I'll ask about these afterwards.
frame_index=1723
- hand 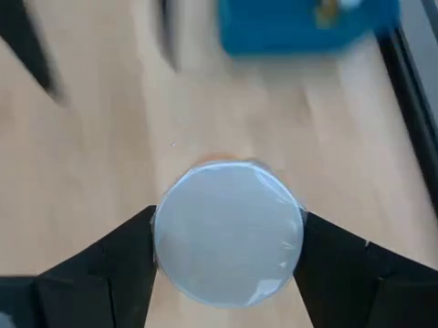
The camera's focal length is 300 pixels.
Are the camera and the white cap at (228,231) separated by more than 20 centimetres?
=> No.
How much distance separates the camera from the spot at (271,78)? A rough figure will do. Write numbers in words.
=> Thirty-five centimetres.
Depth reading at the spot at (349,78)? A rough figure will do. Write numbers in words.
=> Thirty-seven centimetres.
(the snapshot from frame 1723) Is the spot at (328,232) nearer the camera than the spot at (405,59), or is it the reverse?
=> The spot at (328,232).
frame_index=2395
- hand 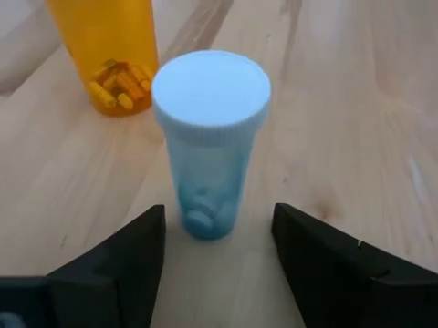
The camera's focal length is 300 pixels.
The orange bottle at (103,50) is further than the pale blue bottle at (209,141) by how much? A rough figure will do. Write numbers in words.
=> Five centimetres.
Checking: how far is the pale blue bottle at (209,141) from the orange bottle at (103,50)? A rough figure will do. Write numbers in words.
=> Eight centimetres.
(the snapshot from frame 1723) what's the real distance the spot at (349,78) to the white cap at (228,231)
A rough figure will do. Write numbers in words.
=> Thirty-four centimetres.
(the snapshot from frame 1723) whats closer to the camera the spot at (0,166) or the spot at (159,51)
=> The spot at (0,166).
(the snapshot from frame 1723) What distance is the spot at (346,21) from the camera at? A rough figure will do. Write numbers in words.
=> Thirty-one centimetres.
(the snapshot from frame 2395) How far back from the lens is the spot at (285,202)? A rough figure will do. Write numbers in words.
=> Twelve centimetres.
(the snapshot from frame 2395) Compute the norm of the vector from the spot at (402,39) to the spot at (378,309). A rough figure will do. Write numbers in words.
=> Eighteen centimetres.
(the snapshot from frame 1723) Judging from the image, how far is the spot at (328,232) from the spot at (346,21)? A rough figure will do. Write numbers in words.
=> Thirty centimetres.
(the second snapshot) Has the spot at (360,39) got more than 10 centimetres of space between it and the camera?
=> Yes.
